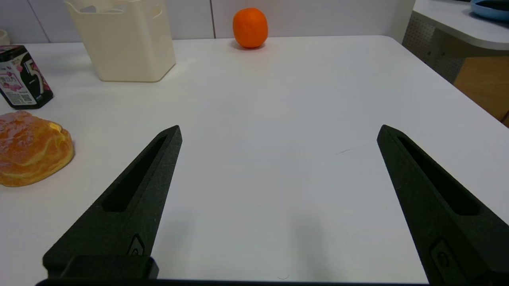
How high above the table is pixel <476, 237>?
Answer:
Its height is 5.2in.
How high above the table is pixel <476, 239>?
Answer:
Its height is 5.2in.
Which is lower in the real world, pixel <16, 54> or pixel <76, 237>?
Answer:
It's pixel <16, 54>.
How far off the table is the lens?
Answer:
It's 7.6in up.
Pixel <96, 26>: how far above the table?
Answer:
Its height is 3.7in.
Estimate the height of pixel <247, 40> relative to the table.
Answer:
Its height is 0.9in.
